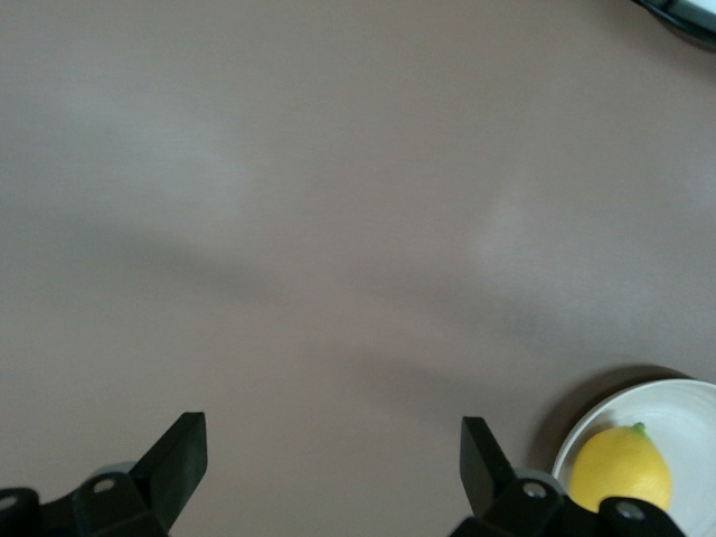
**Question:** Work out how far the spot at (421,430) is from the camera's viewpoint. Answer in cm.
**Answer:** 35.3 cm.

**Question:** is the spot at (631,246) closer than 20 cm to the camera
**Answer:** Nope.

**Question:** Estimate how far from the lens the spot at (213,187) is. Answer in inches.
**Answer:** 12.6 in.

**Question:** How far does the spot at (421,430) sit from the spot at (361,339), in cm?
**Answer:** 9.1 cm.

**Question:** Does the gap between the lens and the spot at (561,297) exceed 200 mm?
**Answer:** Yep.

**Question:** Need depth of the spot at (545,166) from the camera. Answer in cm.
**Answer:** 33.3 cm.

